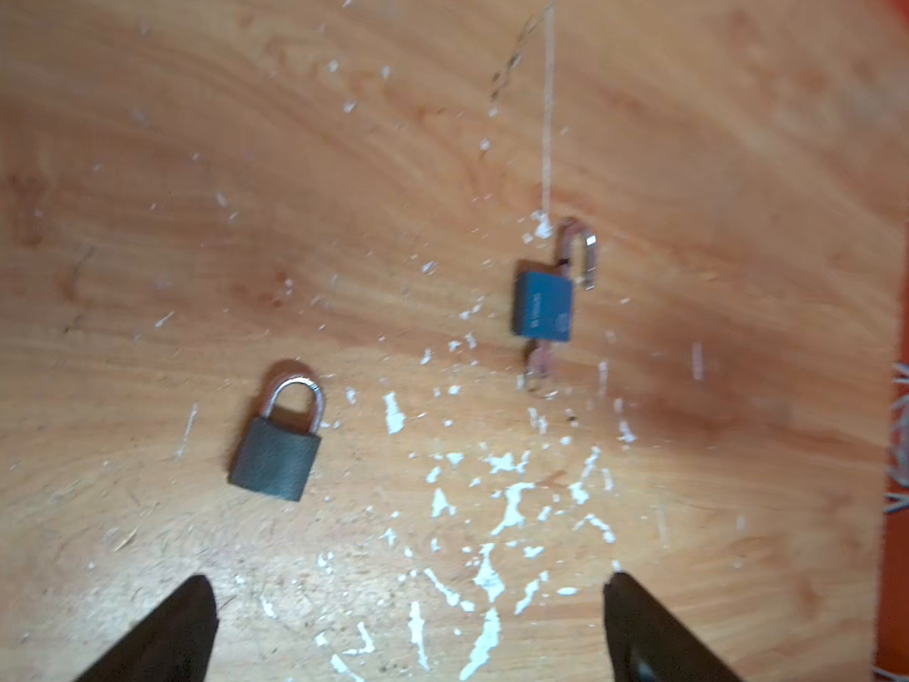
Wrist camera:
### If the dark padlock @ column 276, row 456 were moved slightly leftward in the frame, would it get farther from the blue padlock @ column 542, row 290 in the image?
yes

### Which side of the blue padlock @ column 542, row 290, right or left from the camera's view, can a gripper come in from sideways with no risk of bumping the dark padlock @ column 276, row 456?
right

